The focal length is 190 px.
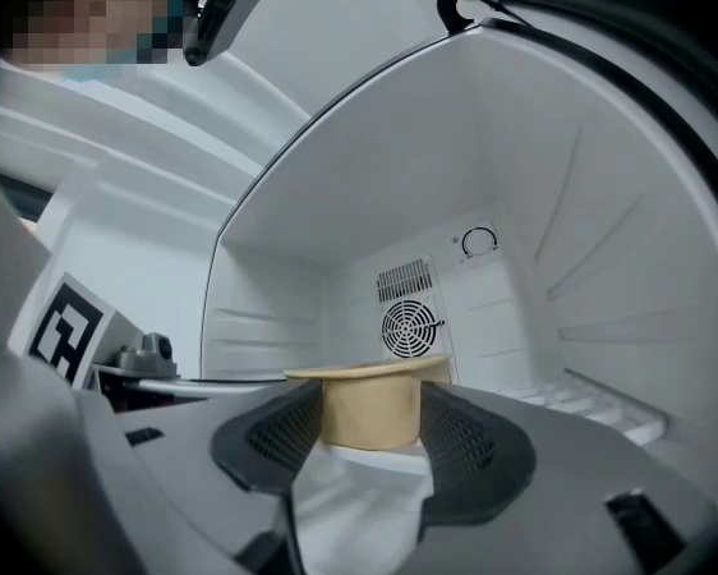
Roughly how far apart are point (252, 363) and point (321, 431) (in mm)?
199

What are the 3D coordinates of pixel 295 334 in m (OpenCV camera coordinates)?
(-0.108, 0.079, 0.318)

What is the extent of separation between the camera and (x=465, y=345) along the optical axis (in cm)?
21.3

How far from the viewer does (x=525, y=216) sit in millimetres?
142

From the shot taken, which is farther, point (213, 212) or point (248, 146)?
point (213, 212)

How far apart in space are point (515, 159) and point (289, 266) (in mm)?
342

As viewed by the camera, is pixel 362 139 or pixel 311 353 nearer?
pixel 362 139

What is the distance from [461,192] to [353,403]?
0.248 metres

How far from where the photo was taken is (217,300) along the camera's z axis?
0.235m

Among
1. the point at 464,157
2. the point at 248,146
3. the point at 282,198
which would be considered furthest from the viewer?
the point at 248,146

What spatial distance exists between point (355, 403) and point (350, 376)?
0.050ft

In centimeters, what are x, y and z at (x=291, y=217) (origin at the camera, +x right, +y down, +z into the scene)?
(-8.6, -8.9, 23.5)

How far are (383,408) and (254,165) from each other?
1093 millimetres

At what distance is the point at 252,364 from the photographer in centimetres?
24.5

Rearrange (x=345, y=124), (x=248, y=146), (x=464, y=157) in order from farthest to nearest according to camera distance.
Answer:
(x=248, y=146) → (x=464, y=157) → (x=345, y=124)

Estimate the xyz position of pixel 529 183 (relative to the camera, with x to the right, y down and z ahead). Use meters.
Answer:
(0.133, -0.084, 0.110)

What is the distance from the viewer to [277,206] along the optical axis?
0.704 feet

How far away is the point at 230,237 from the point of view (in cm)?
25.2

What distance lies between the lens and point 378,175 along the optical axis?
0.187m

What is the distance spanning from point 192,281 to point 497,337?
93.9cm

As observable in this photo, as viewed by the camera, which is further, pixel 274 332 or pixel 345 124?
pixel 274 332

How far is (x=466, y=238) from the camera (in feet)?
0.784

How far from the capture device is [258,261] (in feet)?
0.967
